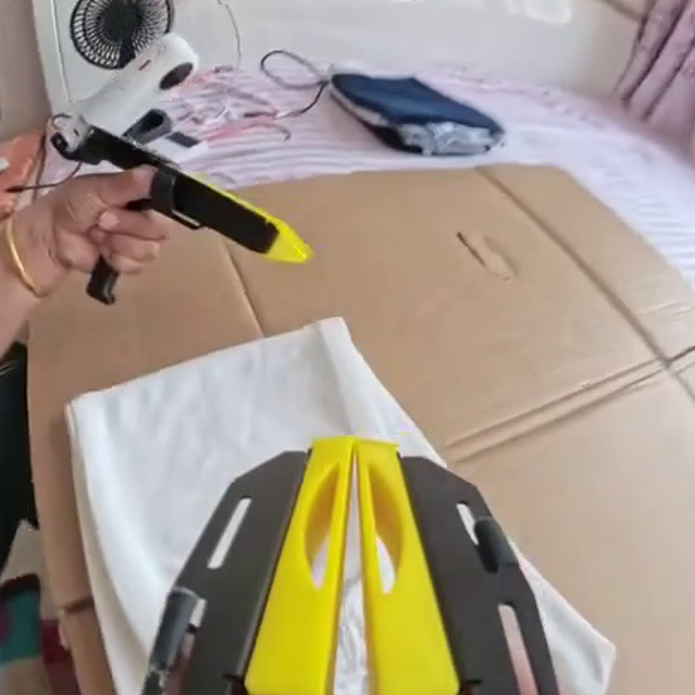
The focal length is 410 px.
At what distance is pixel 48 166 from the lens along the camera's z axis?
39.10 inches

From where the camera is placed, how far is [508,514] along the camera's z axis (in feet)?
1.391

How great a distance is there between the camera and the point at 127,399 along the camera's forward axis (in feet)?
1.476

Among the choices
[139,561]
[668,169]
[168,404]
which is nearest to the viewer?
[139,561]

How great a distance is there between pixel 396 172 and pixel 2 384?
904mm

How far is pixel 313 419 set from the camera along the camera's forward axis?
1.463ft

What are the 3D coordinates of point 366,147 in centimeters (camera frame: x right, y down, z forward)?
(5.0, -53.7, 108.1)

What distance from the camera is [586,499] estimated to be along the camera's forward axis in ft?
1.470

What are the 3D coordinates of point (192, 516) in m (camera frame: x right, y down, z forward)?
(-0.156, 0.160, 0.371)

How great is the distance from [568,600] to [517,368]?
328 mm

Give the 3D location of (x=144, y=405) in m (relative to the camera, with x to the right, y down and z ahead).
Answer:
(-0.234, 0.058, 0.448)

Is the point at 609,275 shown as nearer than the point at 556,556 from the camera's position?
No

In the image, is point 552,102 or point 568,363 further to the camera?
point 552,102

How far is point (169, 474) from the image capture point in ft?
1.308

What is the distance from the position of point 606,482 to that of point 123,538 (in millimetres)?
581

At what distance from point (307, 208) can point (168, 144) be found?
487 millimetres

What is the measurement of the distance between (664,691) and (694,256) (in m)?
1.248

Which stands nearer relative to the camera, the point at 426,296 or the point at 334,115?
the point at 426,296

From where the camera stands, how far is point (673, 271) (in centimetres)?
89.4

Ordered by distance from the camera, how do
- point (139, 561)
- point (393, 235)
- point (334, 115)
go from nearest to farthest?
point (139, 561) → point (393, 235) → point (334, 115)

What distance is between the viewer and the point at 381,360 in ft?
1.834

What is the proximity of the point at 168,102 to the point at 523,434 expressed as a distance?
1.387 meters

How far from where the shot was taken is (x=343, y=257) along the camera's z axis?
70.8cm
